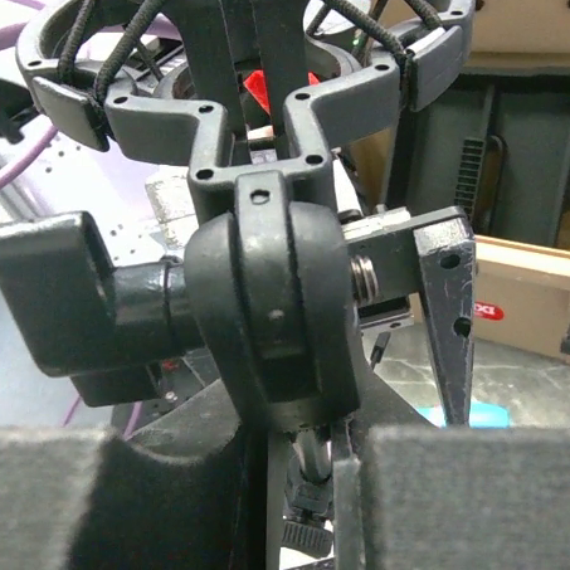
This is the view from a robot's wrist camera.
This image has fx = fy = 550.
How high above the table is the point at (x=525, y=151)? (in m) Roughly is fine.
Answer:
Around 0.15 metres.
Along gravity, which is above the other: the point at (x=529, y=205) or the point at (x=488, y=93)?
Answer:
The point at (x=488, y=93).
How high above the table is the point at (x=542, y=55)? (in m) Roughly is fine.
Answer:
Around 0.23 metres.
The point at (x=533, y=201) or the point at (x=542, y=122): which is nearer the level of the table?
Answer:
The point at (x=533, y=201).
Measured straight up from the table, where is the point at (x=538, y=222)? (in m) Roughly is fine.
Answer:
Around 0.09 metres.
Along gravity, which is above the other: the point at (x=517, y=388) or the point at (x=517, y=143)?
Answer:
The point at (x=517, y=143).
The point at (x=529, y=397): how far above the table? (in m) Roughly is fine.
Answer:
Around 0.00 metres.
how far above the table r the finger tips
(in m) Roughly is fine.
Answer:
Around 0.41 metres.
